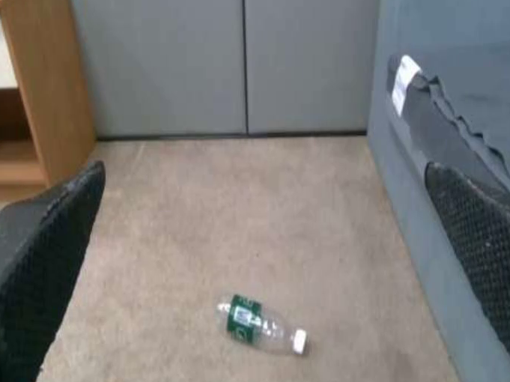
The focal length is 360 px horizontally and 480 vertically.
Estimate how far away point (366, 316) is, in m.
0.772
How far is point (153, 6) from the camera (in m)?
1.214
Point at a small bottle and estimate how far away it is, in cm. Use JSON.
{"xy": [261, 326], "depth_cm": 72.7}
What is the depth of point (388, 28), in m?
1.006
